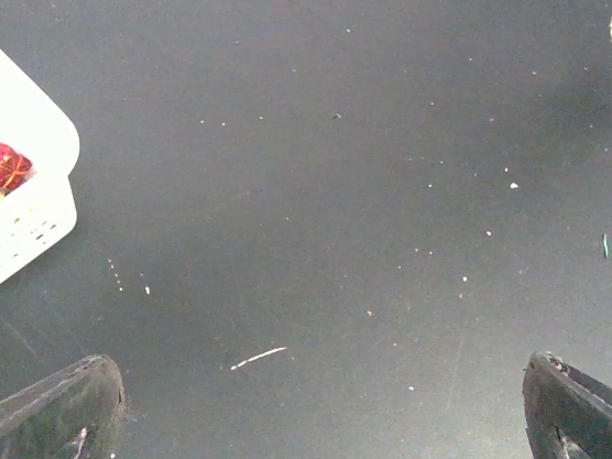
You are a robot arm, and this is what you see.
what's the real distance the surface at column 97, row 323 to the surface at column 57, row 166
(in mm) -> Approximately 126mm.
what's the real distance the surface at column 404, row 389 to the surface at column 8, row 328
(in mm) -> Approximately 297mm.
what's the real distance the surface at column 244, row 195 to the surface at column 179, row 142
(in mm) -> Approximately 83mm.
